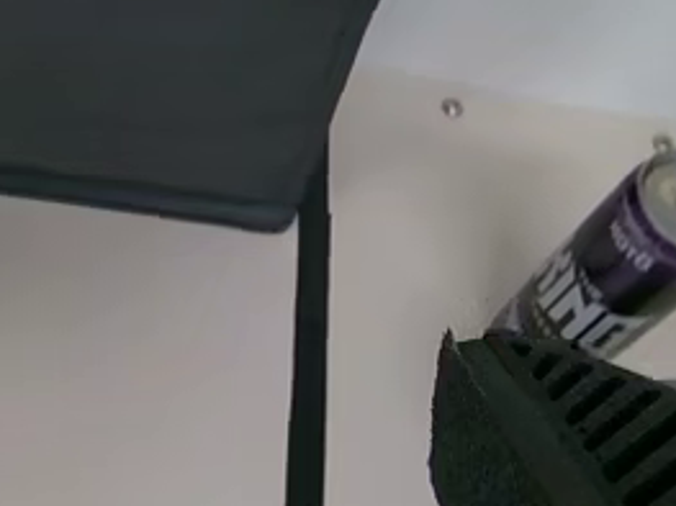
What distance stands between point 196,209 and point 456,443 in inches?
17.80

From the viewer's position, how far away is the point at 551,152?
66.1 centimetres

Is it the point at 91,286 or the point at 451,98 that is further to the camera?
the point at 451,98

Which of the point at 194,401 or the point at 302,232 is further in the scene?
the point at 302,232

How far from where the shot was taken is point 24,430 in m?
0.473

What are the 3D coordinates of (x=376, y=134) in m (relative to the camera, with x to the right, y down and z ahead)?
(0.021, -0.071, 0.629)

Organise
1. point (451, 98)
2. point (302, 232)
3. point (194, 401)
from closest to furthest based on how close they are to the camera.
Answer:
point (194, 401) → point (302, 232) → point (451, 98)

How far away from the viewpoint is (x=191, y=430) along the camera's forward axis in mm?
499

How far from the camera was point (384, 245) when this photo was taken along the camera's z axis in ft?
1.934

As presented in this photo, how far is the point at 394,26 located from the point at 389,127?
0.060 metres

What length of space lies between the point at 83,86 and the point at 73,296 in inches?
4.72

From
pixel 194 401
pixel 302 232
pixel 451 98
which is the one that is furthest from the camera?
pixel 451 98

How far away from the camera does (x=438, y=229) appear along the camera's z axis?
0.606m

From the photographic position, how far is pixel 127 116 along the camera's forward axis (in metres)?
0.477

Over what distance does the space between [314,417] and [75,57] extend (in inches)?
8.56

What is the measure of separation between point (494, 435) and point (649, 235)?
0.371 m

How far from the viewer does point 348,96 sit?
639 millimetres

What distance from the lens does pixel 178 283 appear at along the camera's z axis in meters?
0.538

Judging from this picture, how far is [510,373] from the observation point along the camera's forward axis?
106 millimetres

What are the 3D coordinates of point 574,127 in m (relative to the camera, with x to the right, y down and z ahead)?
(0.146, -0.079, 0.678)

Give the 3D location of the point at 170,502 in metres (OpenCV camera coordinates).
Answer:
(-0.080, 0.120, 0.477)

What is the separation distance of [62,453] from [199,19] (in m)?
0.214
